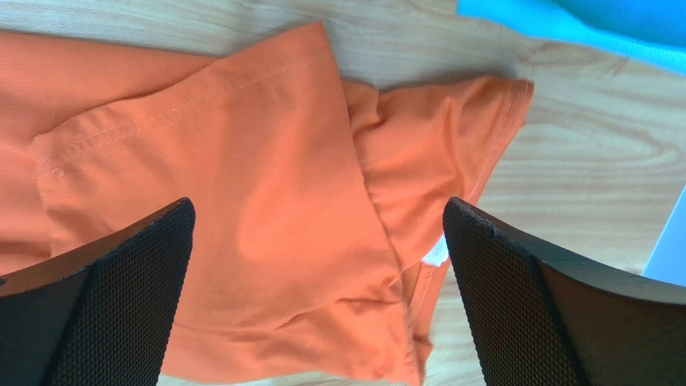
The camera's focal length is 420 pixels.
The lateral shift required before the jaws line up with the orange fabric at (83, 131) is 12.0 centimeters left.
The distance between the lens and the orange fabric at (83, 131) is 20.7 centimeters.
